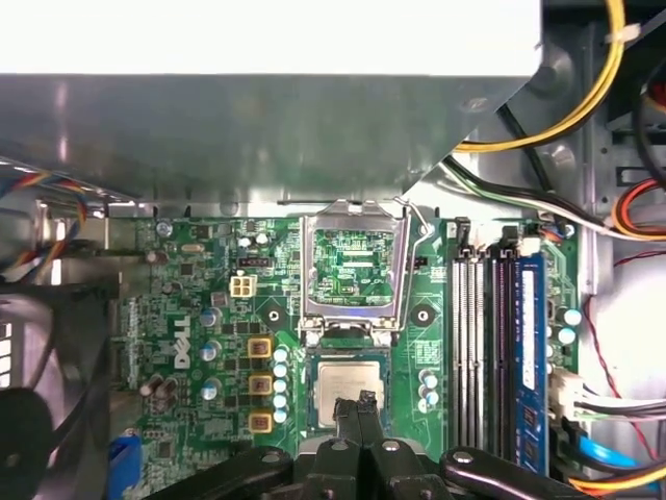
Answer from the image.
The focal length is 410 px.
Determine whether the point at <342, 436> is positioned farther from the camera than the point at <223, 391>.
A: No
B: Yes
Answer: A: No
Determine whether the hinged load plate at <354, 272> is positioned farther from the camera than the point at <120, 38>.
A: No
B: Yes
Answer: B: Yes
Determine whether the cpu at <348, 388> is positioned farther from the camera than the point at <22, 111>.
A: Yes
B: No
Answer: A: Yes
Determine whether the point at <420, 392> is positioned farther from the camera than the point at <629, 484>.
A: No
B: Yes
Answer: B: Yes
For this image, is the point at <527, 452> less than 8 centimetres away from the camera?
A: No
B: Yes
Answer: A: No
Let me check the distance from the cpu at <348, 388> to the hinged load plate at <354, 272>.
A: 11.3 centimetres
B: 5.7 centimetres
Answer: B: 5.7 centimetres
